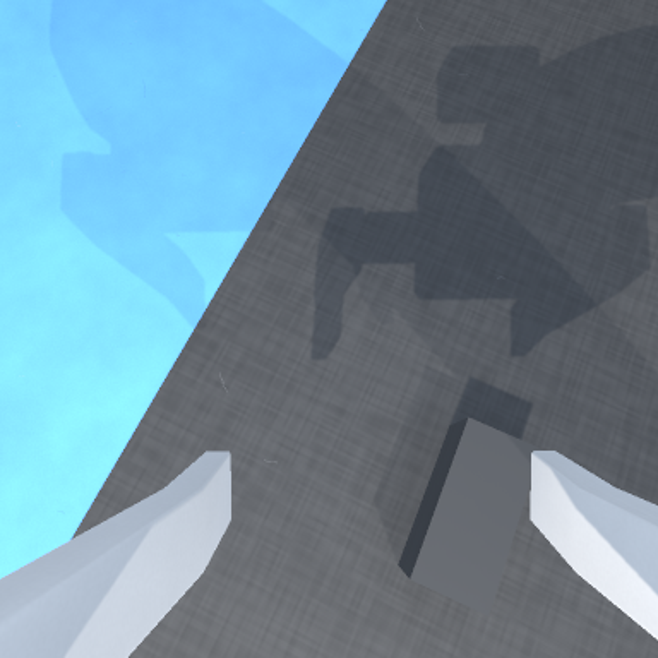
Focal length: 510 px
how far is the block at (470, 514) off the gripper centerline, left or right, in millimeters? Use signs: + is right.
40
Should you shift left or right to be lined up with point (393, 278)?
right
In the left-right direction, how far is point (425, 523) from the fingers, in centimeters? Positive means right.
2.3
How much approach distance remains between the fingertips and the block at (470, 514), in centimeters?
6.0
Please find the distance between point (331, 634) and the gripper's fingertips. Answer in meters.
0.120
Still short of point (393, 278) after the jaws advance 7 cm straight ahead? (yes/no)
Yes.
